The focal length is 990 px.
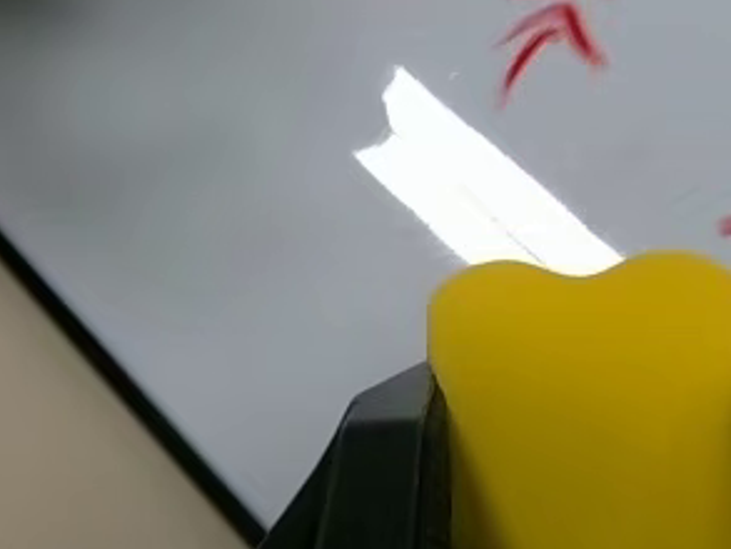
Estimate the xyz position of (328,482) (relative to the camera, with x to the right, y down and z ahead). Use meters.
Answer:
(-0.003, 0.016, 0.076)

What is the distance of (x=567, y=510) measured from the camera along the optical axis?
88mm

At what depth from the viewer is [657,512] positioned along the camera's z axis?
0.086 meters

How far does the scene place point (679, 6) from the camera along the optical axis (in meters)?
0.166

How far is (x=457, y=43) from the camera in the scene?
17.8 cm

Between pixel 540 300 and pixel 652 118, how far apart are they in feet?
0.255

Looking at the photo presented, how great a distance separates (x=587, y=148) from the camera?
0.529 ft

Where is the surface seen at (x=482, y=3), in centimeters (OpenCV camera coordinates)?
(2.2, -4.9, 18.0)

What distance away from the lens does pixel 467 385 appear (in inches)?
3.62

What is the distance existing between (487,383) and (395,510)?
24mm

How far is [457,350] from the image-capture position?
9.3 cm

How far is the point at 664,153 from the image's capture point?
15.6 centimetres

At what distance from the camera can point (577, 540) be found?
8.7cm

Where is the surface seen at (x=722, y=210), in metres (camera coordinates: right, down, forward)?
(0.056, -0.010, 0.149)

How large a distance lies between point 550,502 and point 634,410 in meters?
0.012
